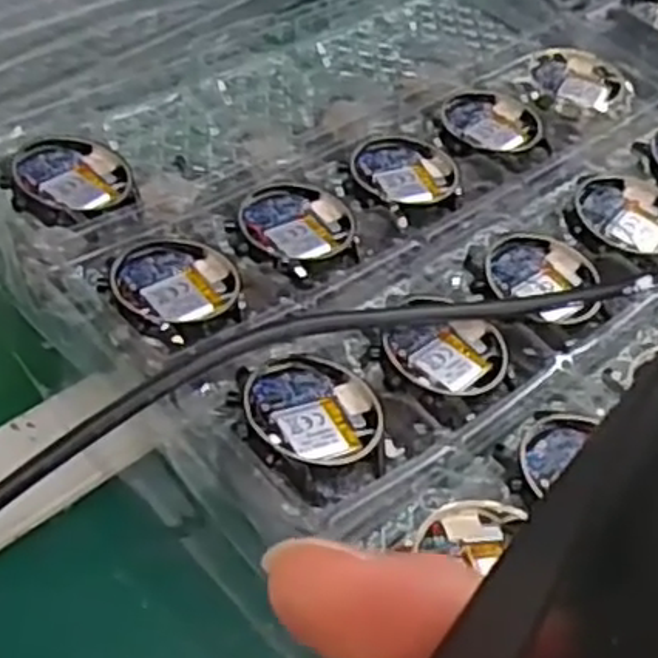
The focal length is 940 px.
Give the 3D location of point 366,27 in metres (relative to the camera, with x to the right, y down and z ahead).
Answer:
(0.019, -0.152, 0.479)

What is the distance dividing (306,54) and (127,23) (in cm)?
8.7

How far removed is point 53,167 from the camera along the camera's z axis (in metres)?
0.351

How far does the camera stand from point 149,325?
307 millimetres

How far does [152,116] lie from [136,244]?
3.23 inches

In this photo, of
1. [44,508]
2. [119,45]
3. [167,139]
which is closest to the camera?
[44,508]

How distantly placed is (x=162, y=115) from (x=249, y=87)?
0.160 feet

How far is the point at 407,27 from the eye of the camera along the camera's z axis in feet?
1.583

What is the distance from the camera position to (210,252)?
0.339 metres

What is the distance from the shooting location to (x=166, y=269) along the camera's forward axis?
329 mm

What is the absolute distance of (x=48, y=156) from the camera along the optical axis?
355mm

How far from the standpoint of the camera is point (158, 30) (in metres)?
0.469

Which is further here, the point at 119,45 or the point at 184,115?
the point at 119,45

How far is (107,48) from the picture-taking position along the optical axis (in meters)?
0.445

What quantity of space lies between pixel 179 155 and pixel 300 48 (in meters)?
0.100

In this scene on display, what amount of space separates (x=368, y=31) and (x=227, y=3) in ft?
0.255

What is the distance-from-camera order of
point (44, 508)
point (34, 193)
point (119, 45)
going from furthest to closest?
point (119, 45), point (34, 193), point (44, 508)

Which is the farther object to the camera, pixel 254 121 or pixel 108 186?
pixel 254 121

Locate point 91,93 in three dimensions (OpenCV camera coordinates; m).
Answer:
(-0.100, -0.099, 0.391)

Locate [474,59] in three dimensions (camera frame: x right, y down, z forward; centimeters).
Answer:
(7.1, -13.2, 46.7)

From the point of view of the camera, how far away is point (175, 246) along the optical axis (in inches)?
13.39

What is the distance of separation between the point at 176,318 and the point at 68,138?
10.2 centimetres

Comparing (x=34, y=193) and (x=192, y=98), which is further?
(x=192, y=98)
